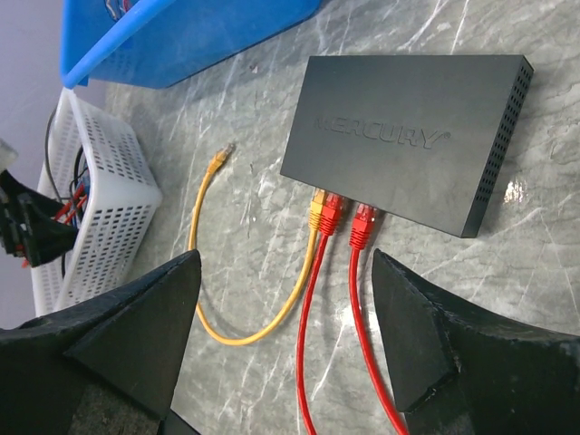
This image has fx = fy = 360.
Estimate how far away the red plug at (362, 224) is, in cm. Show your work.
True size ≈ 3.3 cm
Opposite edges: (354, 248), (369, 205)
Size in pixels = √((369 − 354)² + (248 − 205)²) = 46 px
Depth = focal length × true size ÷ size in pixels = 360 × 3.3 ÷ 46 = 25.8 cm
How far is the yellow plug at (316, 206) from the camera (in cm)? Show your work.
True size ≈ 3.3 cm
Opposite edges: (312, 229), (320, 189)
Size in pixels = √((320 − 312)² + (229 − 189)²) = 41 px
Depth = focal length × true size ÷ size in pixels = 360 × 3.3 ÷ 41 = 29.0 cm
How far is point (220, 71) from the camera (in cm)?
42.5
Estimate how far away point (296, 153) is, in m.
0.290
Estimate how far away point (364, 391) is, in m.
0.263
